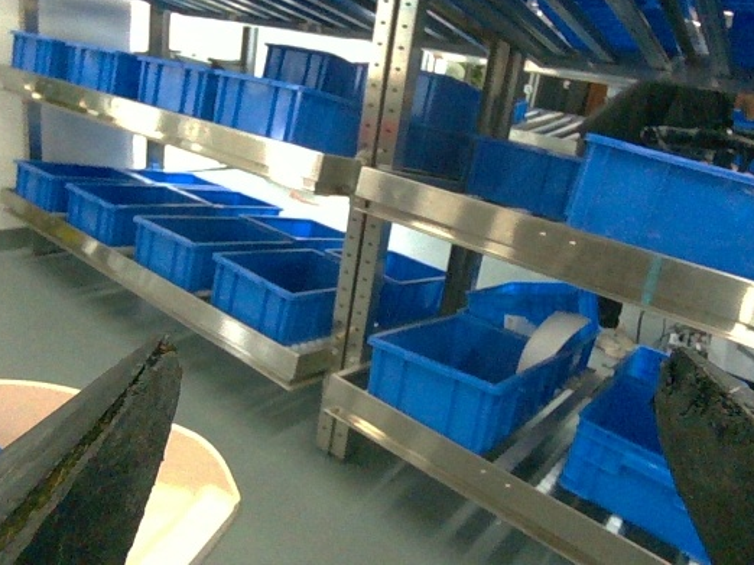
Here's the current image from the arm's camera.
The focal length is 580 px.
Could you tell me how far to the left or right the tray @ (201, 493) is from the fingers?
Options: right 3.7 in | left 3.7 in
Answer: left 3.7 in
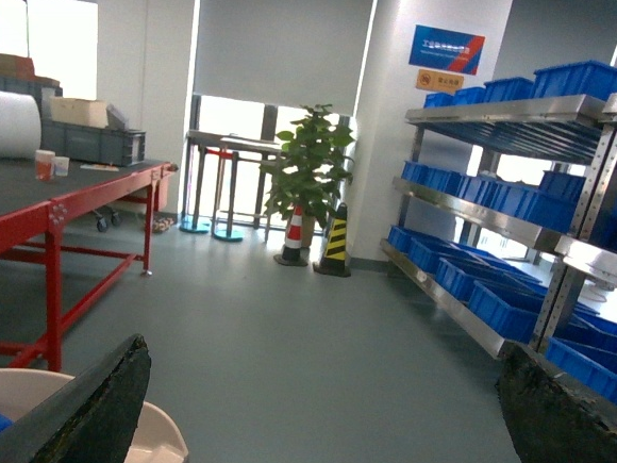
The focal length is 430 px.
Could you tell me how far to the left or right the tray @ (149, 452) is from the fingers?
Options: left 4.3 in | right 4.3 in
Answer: left 4.3 in
